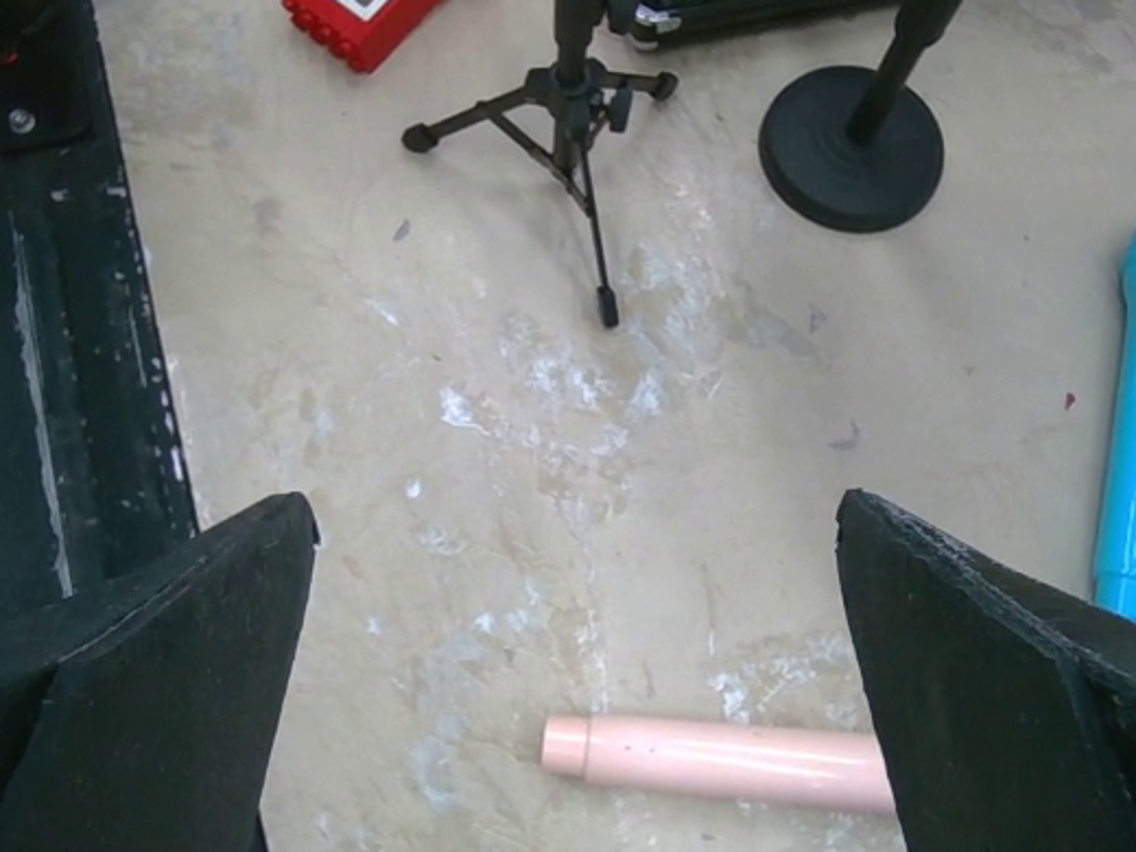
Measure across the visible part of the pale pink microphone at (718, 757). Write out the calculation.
Physical span: about 3.1 cm
Opposite edges: (715, 796), (721, 724)
Apparent span = sqrt((721 - 715)^2 + (796 - 724)^2) = 72 px
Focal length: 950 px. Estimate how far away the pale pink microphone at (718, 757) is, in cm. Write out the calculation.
Distance from the camera = focal length * physical span / apparent span = 950 * 3.1 / 72 = 40.9 cm
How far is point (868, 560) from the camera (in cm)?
13.7
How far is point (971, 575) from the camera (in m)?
0.108
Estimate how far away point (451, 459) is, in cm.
49.5
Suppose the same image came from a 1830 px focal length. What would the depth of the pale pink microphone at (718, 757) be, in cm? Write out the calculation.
Distance from the camera = focal length * physical span / apparent span = 1830 * 3.1 / 72 = 78.8 cm
